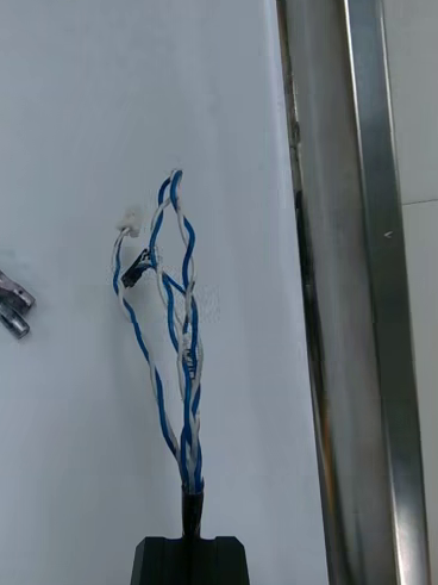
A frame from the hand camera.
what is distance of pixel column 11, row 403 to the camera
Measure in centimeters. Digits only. 15.9
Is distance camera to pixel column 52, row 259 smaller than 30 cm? Yep
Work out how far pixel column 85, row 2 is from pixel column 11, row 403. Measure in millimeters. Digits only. 136
